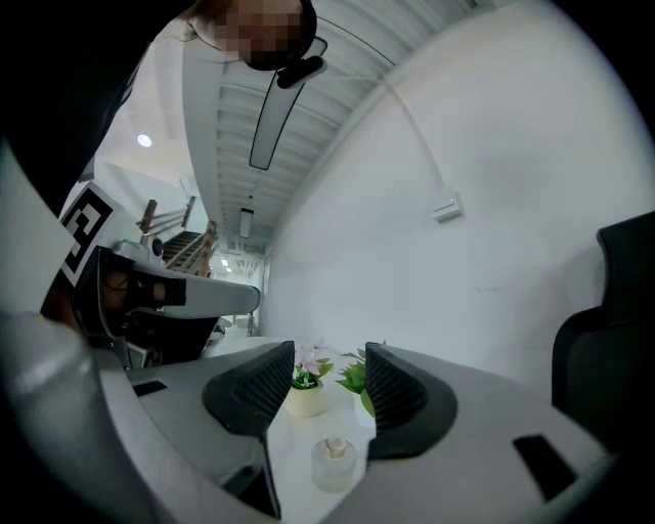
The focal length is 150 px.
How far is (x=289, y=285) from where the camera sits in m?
1.780

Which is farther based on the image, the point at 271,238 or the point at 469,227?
the point at 271,238

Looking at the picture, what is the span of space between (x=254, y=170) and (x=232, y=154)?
36.2 centimetres

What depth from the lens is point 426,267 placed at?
1.499 feet

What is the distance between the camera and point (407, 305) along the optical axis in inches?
19.44

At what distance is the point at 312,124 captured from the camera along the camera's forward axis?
120.6cm

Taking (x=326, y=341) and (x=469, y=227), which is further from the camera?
(x=326, y=341)

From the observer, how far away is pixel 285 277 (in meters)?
1.976

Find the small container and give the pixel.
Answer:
(334, 463)

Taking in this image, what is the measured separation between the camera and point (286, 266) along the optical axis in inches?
78.90

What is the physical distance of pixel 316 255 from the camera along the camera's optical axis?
1209 millimetres

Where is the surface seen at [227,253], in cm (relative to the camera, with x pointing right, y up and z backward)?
(-327.0, 30.9, -449.1)

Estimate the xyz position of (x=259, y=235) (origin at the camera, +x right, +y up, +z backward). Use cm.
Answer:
(-183.6, 71.7, -387.4)

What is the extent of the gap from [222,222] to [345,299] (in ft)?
10.978

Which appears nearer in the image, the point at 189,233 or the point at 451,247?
the point at 451,247

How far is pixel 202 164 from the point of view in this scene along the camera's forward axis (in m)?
1.329

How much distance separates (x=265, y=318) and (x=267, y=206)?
7.258 ft

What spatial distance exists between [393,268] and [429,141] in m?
0.541
